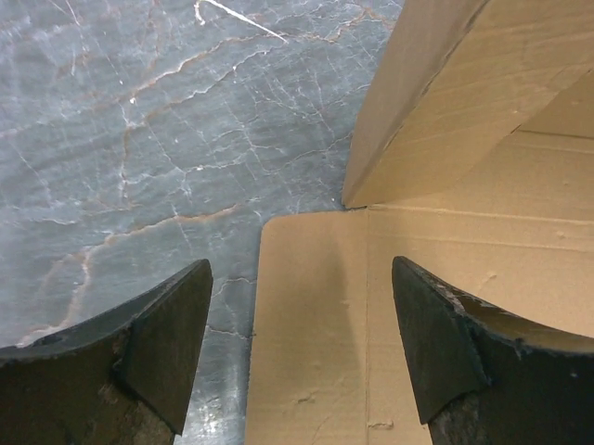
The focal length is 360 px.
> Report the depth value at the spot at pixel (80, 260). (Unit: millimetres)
182 mm
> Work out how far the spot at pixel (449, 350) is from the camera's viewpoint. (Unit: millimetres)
90 mm
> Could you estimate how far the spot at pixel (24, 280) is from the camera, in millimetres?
177 mm
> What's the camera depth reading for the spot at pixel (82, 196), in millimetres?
191 mm
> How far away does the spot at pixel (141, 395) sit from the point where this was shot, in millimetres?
86 mm
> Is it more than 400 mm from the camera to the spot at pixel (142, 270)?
Nope
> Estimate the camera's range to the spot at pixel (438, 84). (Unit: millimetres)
99 mm
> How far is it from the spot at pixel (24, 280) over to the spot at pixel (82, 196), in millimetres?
49 mm
